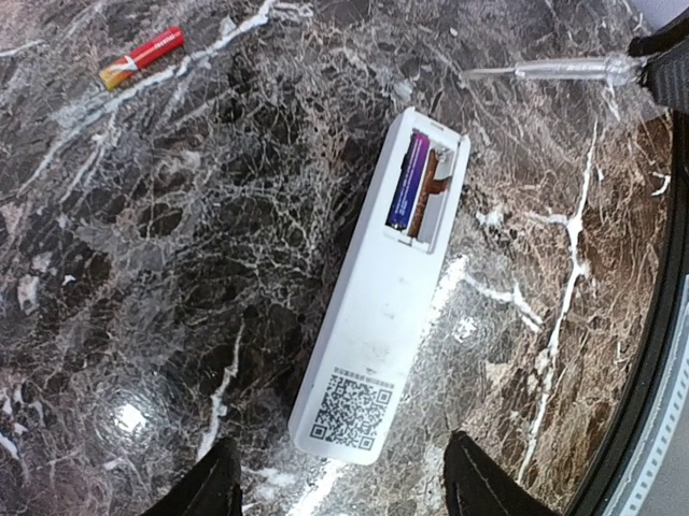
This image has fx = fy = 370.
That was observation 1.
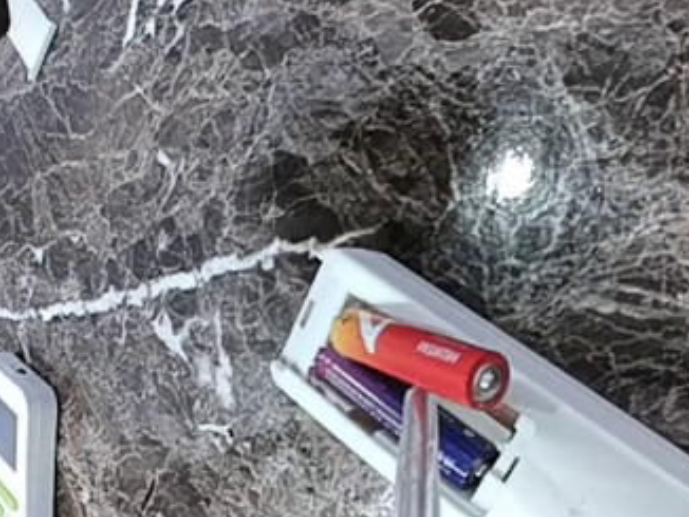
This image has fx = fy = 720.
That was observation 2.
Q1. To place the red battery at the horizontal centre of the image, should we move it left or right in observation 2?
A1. left

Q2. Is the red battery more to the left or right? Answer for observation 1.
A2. left

